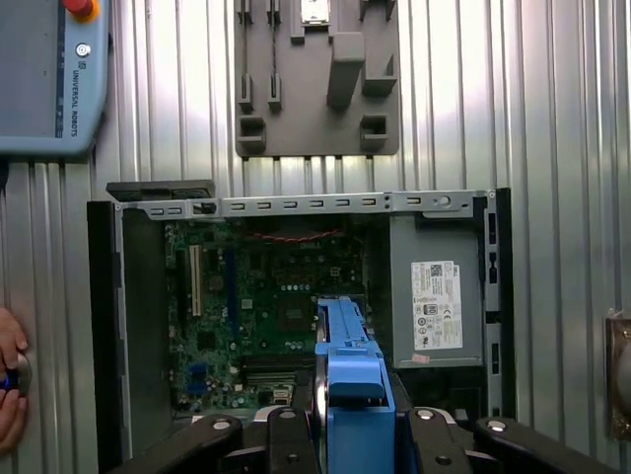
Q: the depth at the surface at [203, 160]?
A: around 503 millimeters
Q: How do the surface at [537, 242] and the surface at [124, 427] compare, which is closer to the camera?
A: the surface at [124, 427]
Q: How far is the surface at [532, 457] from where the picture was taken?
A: around 93 millimeters
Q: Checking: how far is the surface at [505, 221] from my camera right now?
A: around 331 millimeters
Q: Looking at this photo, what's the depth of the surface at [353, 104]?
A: around 495 millimeters
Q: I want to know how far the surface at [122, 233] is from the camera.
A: around 334 millimeters
